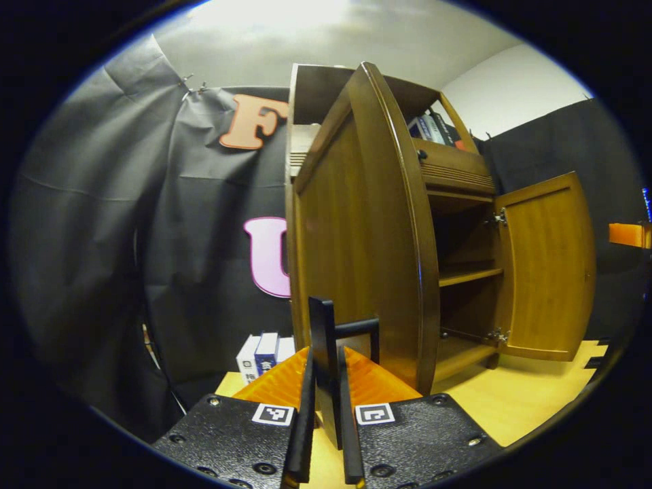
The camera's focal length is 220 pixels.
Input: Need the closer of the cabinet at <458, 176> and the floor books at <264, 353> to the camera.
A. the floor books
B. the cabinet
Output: A
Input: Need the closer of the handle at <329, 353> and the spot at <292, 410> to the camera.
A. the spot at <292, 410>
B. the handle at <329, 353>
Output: A
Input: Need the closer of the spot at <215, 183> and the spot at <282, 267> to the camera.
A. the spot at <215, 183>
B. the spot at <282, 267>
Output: A
